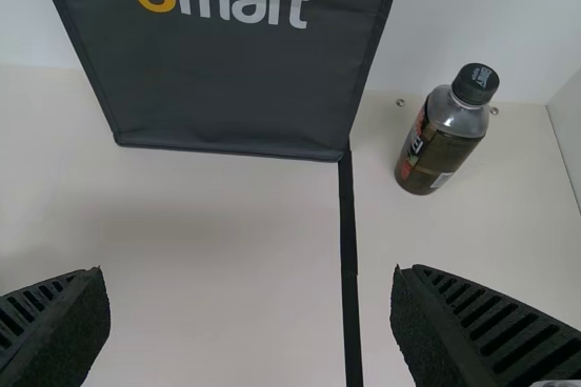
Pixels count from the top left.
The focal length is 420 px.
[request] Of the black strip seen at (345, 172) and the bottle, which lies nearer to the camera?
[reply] The bottle.
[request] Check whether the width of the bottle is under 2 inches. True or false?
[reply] False.
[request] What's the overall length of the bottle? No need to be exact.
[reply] 6 inches.
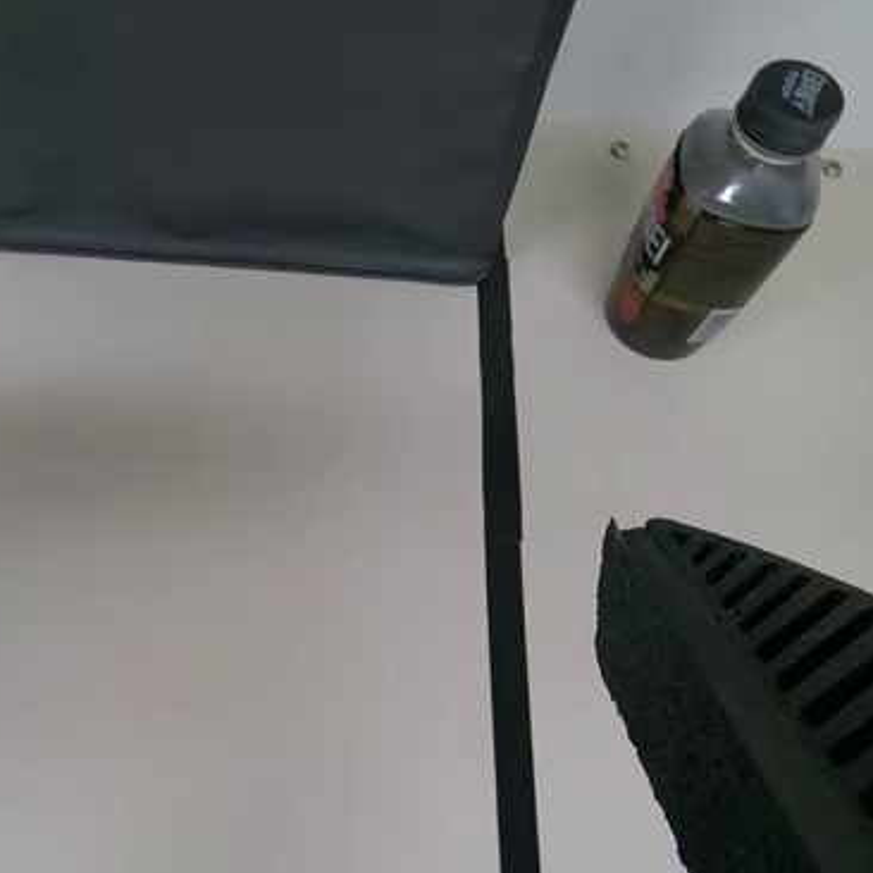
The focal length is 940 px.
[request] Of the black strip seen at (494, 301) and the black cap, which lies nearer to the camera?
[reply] The black cap.
